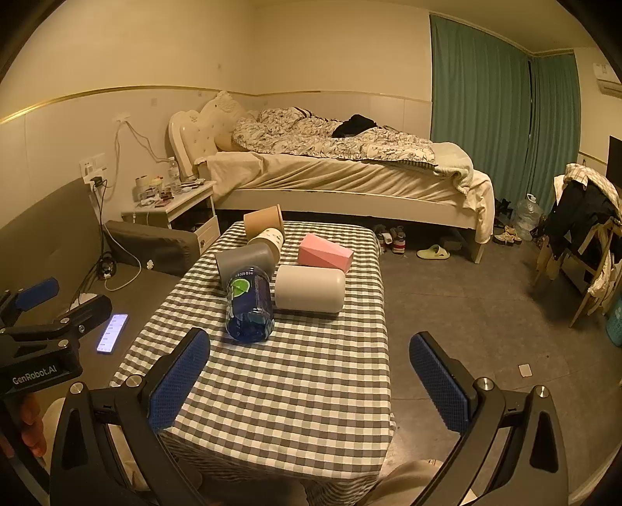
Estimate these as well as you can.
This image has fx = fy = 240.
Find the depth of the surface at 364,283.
0.44 meters

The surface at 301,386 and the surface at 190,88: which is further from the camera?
The surface at 190,88

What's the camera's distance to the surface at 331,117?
2.37 meters

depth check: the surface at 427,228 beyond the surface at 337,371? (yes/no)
Yes

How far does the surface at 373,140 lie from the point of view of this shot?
1.55 meters

